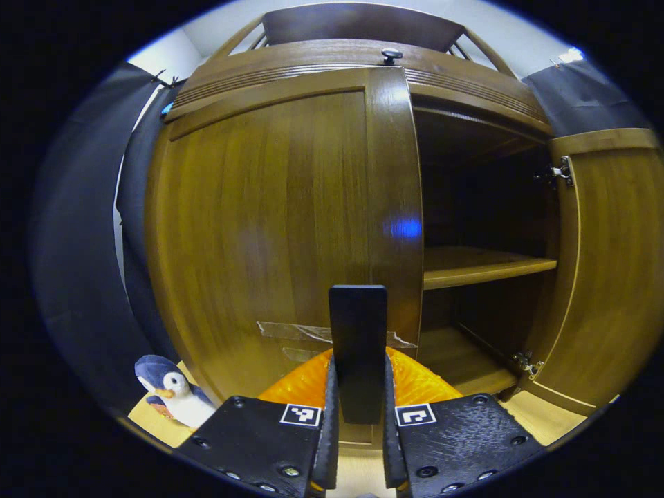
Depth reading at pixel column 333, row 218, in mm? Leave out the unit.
159
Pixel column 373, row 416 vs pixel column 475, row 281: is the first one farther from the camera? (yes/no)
No.
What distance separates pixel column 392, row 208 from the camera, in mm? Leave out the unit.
147
